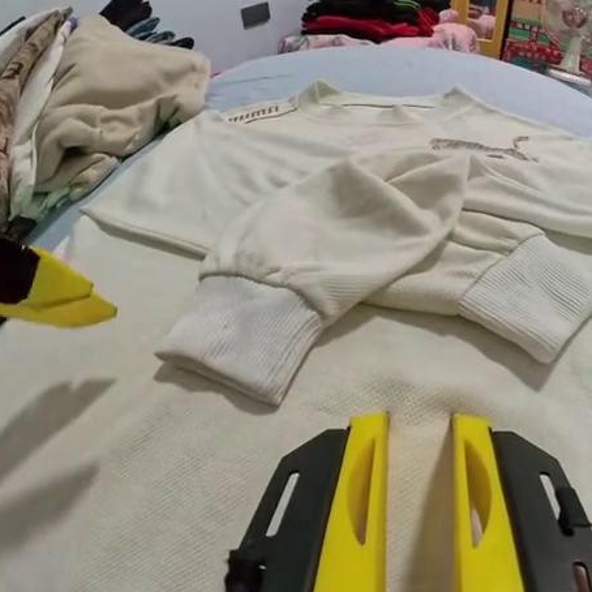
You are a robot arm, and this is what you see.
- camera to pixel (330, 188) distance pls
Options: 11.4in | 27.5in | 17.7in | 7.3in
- 11.4in
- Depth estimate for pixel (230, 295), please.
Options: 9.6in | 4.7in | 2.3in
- 9.6in
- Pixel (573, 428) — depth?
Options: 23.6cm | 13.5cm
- 13.5cm
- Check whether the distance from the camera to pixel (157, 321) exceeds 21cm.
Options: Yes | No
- Yes
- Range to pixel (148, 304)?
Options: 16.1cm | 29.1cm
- 29.1cm
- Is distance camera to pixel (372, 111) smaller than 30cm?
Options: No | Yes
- No
